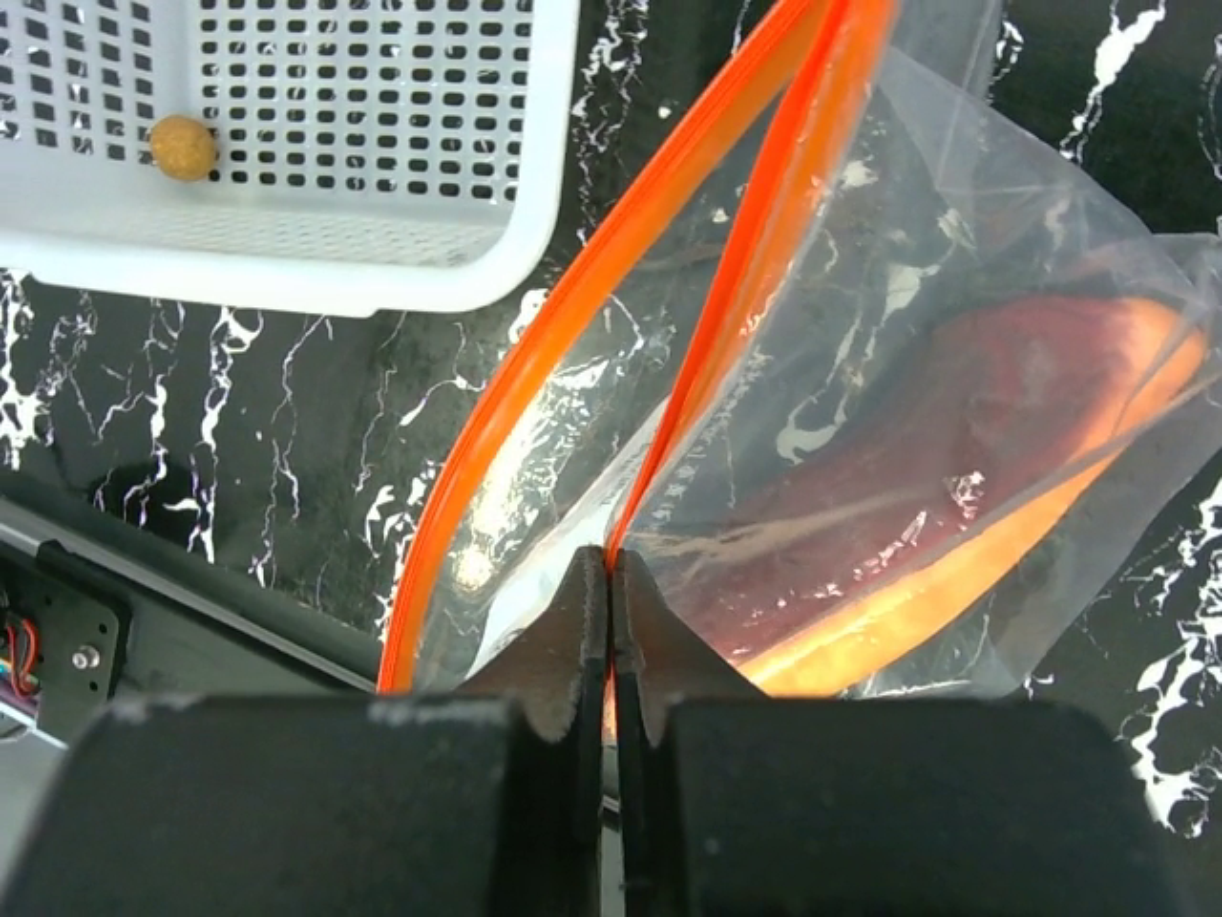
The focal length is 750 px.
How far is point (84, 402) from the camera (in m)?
0.411
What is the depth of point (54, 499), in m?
0.431
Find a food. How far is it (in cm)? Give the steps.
Pixel: (180, 142)
Edge pixels: (182, 117), (182, 180)
Span in the image = 180 − 117 = 63 px
Real span ≈ 2.7 cm
Distance from the camera = focal length × real span ÷ span in the image = 750 × 2.7 ÷ 63 = 32.1 cm
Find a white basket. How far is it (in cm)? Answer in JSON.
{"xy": [392, 132], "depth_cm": 33.3}
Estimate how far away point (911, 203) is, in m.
0.294
